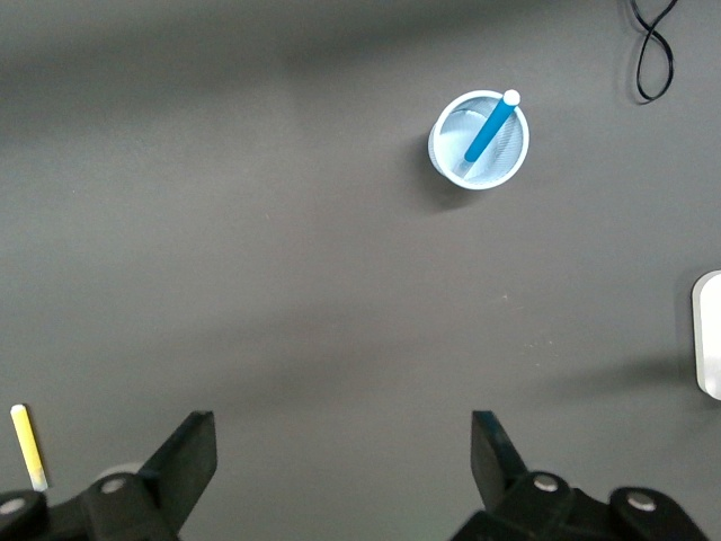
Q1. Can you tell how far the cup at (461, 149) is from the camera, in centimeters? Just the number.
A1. 49.4

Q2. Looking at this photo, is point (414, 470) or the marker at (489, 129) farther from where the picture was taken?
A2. point (414, 470)

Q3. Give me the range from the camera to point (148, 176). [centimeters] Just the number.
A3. 52.4

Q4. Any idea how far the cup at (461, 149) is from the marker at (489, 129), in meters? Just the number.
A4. 0.078

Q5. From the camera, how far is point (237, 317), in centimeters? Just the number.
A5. 55.9

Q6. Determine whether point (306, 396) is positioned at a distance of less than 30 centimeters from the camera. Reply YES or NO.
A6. NO

